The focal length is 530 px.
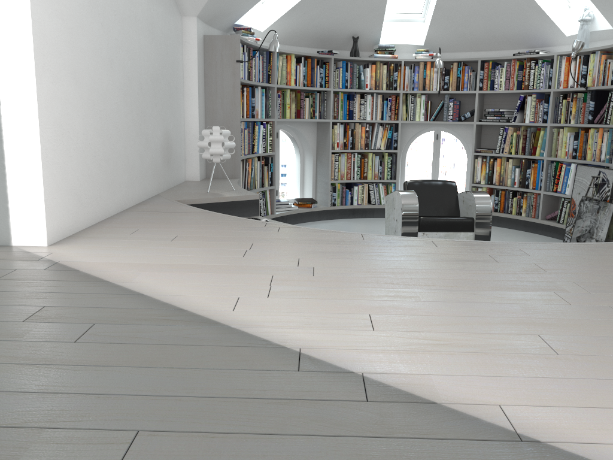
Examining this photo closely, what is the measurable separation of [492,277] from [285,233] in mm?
1109

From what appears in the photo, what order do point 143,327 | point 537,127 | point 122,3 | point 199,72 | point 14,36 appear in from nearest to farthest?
point 143,327 < point 14,36 < point 122,3 < point 199,72 < point 537,127

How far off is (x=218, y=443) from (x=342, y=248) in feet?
5.11

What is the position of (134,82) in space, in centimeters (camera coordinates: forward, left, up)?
(356, 115, 88)

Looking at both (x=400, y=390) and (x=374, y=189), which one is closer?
(x=400, y=390)

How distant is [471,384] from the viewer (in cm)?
123

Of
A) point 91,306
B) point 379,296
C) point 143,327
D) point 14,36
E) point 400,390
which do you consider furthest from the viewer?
point 14,36

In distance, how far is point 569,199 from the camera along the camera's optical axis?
19.4 feet

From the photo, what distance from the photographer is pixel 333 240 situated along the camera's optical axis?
8.72 feet

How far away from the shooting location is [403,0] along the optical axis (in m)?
18.9

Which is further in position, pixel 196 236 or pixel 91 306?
pixel 196 236

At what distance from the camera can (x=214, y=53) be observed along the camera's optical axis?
5059 mm

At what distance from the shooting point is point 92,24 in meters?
2.88

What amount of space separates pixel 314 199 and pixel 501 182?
2324 millimetres

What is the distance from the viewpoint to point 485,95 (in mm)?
6796

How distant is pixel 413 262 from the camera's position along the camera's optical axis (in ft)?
7.48

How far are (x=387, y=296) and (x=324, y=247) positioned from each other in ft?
2.39

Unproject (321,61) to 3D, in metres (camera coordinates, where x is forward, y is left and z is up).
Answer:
(6.51, -0.18, 1.87)

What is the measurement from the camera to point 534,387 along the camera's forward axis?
1.22m

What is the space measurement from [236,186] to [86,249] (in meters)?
2.32

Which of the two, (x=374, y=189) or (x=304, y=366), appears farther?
(x=374, y=189)

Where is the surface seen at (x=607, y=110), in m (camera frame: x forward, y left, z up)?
(5.29, -3.00, 1.03)

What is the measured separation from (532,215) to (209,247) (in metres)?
4.95
